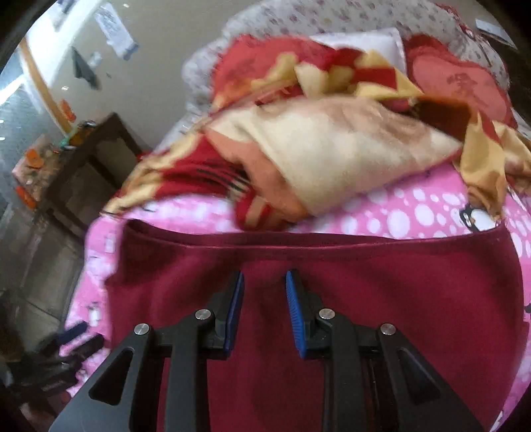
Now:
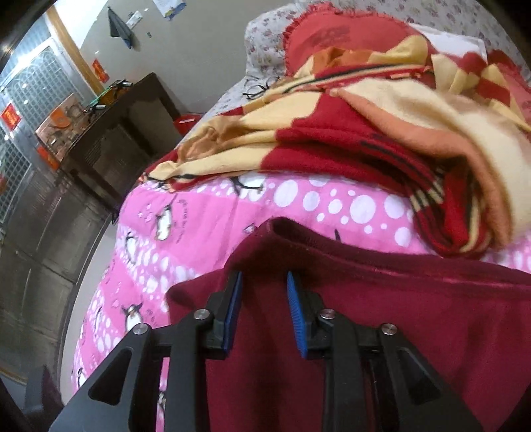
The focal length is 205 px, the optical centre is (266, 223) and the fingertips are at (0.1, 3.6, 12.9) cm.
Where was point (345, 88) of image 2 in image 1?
[211, 125]
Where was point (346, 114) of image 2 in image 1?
[202, 148]
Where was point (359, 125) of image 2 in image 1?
[204, 155]
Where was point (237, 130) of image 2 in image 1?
[149, 171]
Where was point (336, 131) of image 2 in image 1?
[187, 164]
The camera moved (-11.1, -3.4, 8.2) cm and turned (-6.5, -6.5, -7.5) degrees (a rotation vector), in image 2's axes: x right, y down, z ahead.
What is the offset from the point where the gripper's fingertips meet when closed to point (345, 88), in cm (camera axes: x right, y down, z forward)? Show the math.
Same point in image 1: (211, 125)
Lens distortion: too large to triangulate
Depth: about 16.9 cm
Right of the camera: about 8.4 cm
Down from the camera: about -14.2 cm
Offset = (right, down, depth) - fingertips = (8.4, -14.2, 16.9) - (0.1, 3.6, 12.9) = (8.3, -17.8, 4.0) cm
If I closed now, would that point be between the fingertips? no
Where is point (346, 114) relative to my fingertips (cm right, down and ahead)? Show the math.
Same point in image 1: (202, 148)
Lens distortion: too large to triangulate
Depth: about 15.4 cm
Right of the camera: about 7.2 cm
Down from the camera: about -9.8 cm
Offset = (right, down, depth) - fingertips = (7.2, -9.8, 15.4) - (0.1, 3.6, 12.9) = (7.1, -13.4, 2.5) cm
If I closed now, would that point be between the fingertips? no
